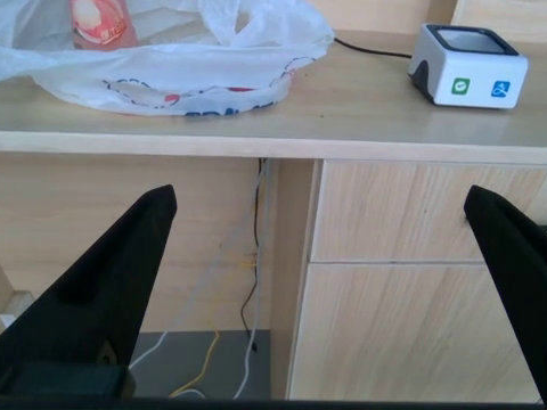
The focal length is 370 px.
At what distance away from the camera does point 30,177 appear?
877 mm

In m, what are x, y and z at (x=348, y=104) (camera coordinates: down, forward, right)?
(-0.106, 0.394, 0.080)

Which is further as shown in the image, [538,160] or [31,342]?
[538,160]

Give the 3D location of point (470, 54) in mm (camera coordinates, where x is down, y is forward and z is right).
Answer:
(-155, 373, 203)

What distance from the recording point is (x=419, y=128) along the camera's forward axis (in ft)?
1.152

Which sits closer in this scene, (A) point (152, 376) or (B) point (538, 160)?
(B) point (538, 160)

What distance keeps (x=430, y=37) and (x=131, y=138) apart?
33.7 centimetres

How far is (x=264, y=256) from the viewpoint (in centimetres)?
98.0

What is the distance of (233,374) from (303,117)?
0.957 m

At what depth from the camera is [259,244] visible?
0.969 meters

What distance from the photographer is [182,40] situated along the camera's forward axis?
0.461 metres

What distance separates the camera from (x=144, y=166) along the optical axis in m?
0.865

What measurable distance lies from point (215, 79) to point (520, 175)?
0.302 metres

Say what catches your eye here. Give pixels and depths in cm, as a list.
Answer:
- scanner [468, 68]: 37.6 cm

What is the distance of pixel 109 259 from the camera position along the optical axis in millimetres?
95

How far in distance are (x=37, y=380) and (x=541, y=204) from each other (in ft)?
1.454

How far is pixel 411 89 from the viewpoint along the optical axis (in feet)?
1.448

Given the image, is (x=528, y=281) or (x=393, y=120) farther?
(x=393, y=120)
